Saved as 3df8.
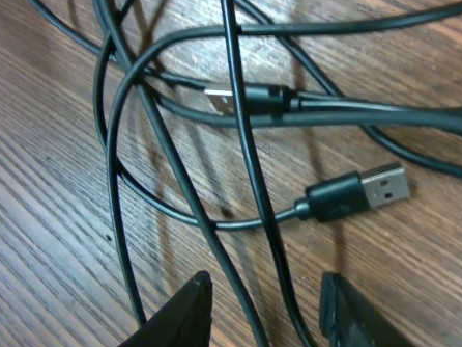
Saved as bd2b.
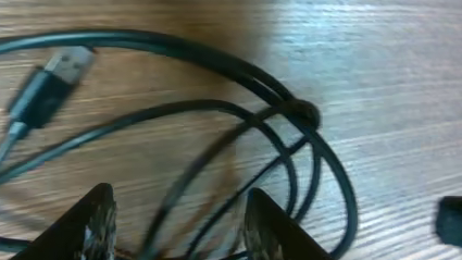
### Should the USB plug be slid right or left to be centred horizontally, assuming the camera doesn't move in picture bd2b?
right

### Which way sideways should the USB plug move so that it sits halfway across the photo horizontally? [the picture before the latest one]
left

